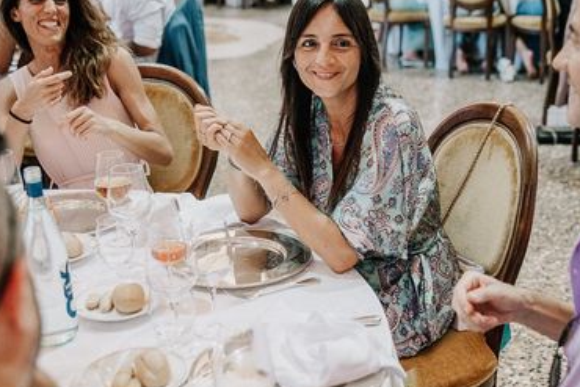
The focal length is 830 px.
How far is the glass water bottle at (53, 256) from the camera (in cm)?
154.0
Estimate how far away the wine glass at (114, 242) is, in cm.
184.1
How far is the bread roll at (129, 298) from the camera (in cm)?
158.3
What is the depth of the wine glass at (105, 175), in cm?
188.8
